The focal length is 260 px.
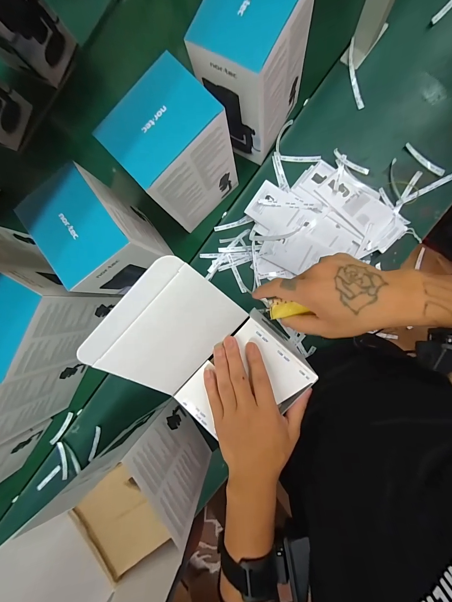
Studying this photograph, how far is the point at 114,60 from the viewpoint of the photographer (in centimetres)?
63.7

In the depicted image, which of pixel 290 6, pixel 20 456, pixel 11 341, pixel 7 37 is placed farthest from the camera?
pixel 20 456

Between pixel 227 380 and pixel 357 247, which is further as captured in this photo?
pixel 357 247

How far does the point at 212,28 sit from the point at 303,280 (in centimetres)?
34.8

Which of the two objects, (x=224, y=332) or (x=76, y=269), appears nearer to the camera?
(x=224, y=332)

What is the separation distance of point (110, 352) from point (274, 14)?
1.474ft

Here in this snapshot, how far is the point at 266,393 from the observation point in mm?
300

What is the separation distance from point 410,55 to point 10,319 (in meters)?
0.85

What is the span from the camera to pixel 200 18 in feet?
1.09

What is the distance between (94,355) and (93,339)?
2.3 centimetres

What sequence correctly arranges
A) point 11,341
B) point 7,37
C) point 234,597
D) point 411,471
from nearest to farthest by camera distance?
point 411,471 < point 234,597 < point 11,341 < point 7,37

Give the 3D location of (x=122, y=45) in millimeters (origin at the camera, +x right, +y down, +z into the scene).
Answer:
(-247, -609, 625)

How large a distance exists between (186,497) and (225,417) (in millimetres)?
219

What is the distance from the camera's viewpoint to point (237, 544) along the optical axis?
0.906ft

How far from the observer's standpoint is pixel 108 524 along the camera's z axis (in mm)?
384

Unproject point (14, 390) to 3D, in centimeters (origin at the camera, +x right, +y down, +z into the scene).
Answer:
(-34.5, 14.7, 42.8)

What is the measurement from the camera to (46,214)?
366 millimetres

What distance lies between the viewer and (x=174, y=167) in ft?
1.18

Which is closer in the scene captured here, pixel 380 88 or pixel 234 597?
pixel 234 597

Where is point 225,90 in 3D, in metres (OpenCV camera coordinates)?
(-0.001, -0.319, 0.398)

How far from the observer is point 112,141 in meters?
0.35

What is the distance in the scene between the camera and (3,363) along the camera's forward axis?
1.249ft

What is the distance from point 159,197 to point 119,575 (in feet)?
1.75
